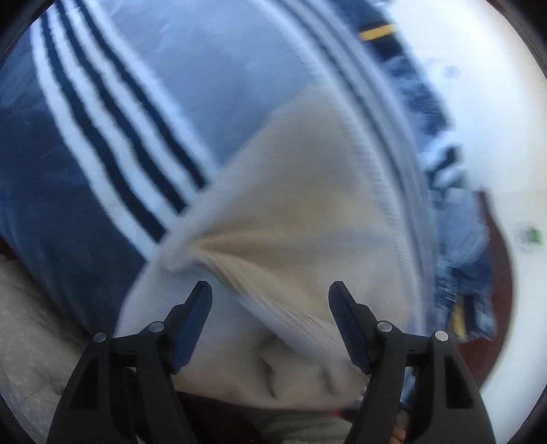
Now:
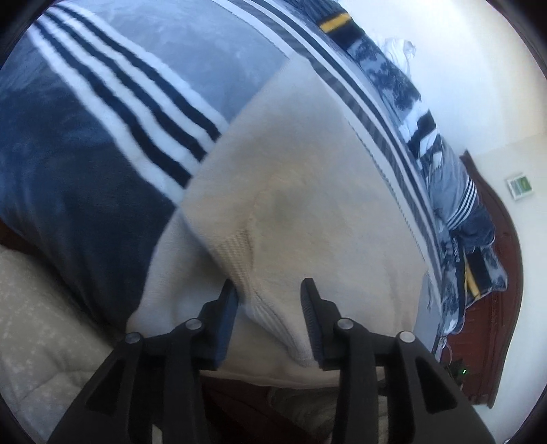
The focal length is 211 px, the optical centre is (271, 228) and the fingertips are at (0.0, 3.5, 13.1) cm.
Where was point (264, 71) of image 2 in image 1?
[275, 90]
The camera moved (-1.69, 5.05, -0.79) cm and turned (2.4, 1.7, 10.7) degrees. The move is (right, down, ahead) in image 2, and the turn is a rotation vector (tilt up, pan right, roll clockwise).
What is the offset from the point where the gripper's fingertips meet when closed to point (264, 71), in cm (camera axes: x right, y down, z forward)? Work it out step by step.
Match in image 1: (275, 90)
Lens distortion: too large to triangulate
Depth by eye ≈ 20.3 cm
Right of the camera ≈ -0.8 cm
Down from the camera ≈ -19.0 cm
Offset = (right, down, depth) - fingertips = (-0.8, -19.0, 20.3) - (0.0, 3.5, 13.1) = (-0.8, -22.5, 7.2) cm
Would the fingertips close on that exact spot? no
